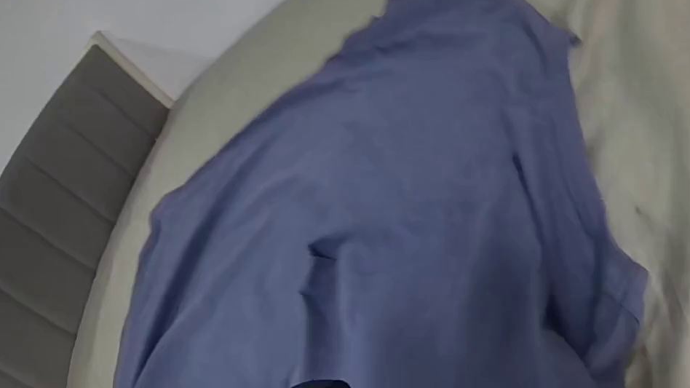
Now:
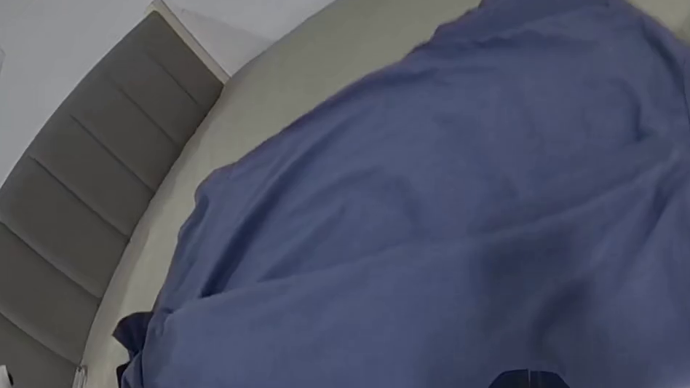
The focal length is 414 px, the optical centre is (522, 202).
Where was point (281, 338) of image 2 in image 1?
[228, 340]
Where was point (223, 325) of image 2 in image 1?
[182, 337]
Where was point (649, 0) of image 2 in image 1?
out of view
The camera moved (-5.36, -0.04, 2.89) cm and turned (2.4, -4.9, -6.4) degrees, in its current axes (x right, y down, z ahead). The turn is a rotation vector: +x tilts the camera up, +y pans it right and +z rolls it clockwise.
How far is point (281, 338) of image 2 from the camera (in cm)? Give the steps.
In image 1: (228, 340)
Lens distortion: too large to triangulate
Depth ≈ 26.2 cm
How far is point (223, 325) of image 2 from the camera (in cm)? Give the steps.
In image 1: (182, 337)
Lens distortion: too large to triangulate
Depth ≈ 28.7 cm
